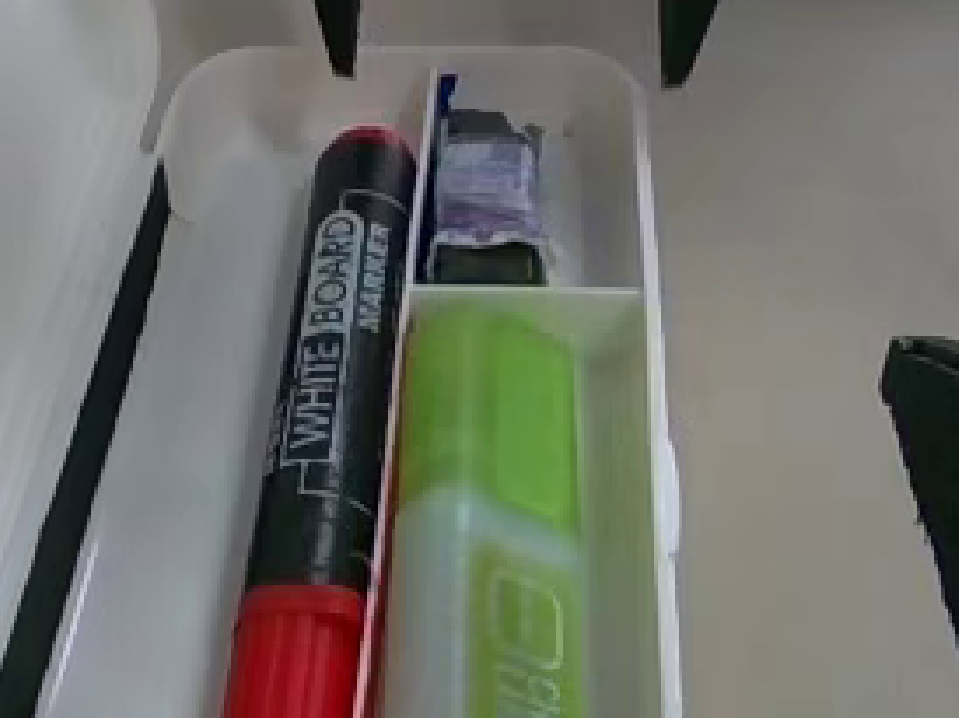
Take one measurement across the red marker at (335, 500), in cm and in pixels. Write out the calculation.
Physical span ≈ 1.6 cm
Edge pixels: (265, 492), (376, 506)
Span in the image = √((376 − 265)² + (506 − 492)²) = 112 px
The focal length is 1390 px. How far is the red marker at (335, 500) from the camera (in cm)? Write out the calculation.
Distance = focal length × physical span ÷ span in the image = 1390 × 1.6 ÷ 112 = 19.9 cm
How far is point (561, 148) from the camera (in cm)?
24.9
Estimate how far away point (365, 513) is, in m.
0.198
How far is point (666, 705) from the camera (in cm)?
17.2
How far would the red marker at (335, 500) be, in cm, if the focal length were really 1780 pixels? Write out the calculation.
Distance = focal length × physical span ÷ span in the image = 1780 × 1.6 ÷ 112 = 25.4 cm
